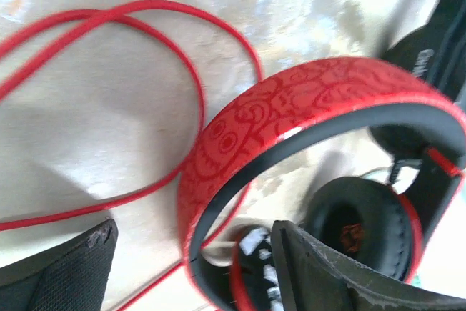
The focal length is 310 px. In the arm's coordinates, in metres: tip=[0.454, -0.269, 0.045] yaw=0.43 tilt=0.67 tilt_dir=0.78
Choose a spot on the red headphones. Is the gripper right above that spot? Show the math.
Red headphones: pixel (335, 96)
Spot straight below the gripper: (173, 198)
Offset right in the picture ≈ 0.035 m
Offset up in the picture ≈ 0.067 m
Picture right, in the arm's axes = (cos(yaw), sin(yaw)) = (cos(0.43), sin(0.43)) = (0.909, 0.417)
Picture up, in the arm's axes = (-sin(yaw), cos(yaw)) = (-0.417, 0.909)
Move = offset right × picture right + offset up × picture up = 0.035 × (0.909, 0.417) + 0.067 × (-0.417, 0.909) = (0.004, 0.075) m
Target = tip + move = (0.454, -0.269) + (0.004, 0.075) = (0.458, -0.194) m
Length of the move = √(0.004² + 0.075²) = 0.075 m
Lined up (within 0.02 m)? 0.075 ≥ 0.02, so no
